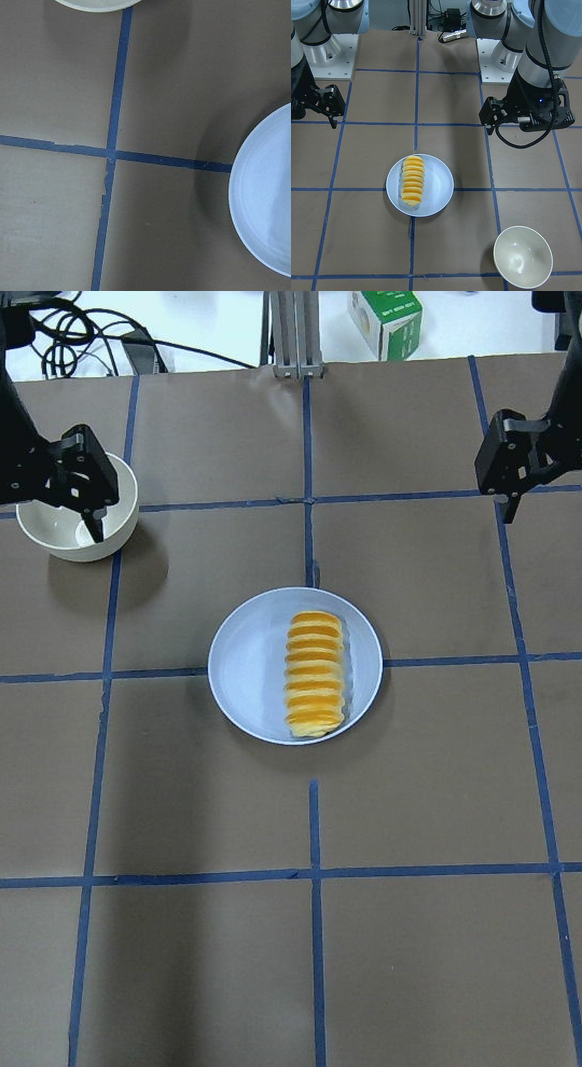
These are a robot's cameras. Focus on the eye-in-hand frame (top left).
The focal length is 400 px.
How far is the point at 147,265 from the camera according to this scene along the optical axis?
1.476 feet

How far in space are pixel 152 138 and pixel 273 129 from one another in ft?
0.424

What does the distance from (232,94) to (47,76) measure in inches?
7.82

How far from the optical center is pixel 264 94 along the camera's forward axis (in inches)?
17.16

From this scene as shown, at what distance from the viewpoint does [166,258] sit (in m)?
0.450

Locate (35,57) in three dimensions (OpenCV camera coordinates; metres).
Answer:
(-0.116, -0.093, 0.420)

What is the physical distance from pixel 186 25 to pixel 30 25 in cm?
16.3

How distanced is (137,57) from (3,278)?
0.291 m

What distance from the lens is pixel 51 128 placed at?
429 mm

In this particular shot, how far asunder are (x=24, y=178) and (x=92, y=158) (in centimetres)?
7.9

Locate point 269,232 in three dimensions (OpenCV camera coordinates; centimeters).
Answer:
(13.9, 9.8, 44.8)

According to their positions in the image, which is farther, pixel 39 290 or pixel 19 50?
pixel 39 290

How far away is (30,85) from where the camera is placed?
423 millimetres

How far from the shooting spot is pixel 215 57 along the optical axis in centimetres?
42.9

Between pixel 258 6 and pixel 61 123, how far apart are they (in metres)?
0.241

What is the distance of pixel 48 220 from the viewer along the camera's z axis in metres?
0.439

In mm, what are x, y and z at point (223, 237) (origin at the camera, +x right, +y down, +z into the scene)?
(89, 105, 451)

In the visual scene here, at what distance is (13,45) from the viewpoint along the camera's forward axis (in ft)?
1.371

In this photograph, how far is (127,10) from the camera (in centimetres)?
42.0
